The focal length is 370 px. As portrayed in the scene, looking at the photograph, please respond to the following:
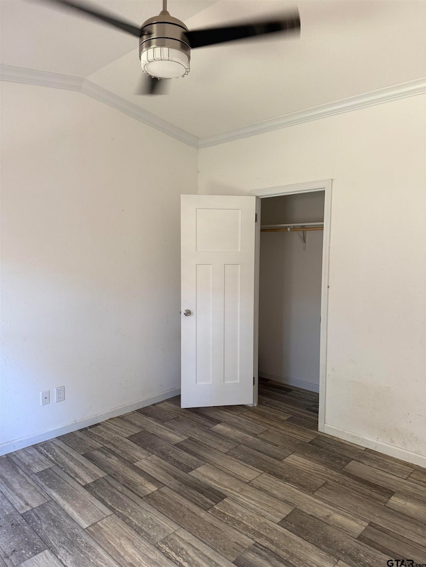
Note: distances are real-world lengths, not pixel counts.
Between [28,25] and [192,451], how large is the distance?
9.77ft

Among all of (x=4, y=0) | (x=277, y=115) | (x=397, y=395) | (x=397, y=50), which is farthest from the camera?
(x=277, y=115)

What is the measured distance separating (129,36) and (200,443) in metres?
2.88

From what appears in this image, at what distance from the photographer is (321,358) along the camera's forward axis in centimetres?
312

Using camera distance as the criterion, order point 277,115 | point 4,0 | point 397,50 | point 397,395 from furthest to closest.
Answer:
point 277,115
point 397,395
point 397,50
point 4,0

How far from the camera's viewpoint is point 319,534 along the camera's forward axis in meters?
1.97

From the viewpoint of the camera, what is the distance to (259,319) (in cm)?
451

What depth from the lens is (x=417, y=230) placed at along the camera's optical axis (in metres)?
2.60

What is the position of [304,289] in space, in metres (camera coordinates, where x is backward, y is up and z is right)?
(-4.13, -0.07, 1.02)

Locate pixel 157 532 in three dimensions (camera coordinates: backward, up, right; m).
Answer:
(-1.96, -1.33, -0.30)

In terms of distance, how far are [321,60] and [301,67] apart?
14cm

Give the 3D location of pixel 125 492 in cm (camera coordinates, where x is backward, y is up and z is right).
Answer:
(-230, -130, -55)

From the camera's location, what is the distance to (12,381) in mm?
2707

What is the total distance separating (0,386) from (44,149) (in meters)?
1.78

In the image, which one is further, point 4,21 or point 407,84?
point 407,84

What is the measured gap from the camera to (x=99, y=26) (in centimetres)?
215

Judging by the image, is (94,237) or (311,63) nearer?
(311,63)

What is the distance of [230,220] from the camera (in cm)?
349

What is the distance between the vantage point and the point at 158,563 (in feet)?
5.81

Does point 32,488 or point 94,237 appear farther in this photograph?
point 94,237

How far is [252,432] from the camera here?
3109 mm

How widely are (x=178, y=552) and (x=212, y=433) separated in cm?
127

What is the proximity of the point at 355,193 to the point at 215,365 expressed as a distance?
77.7 inches
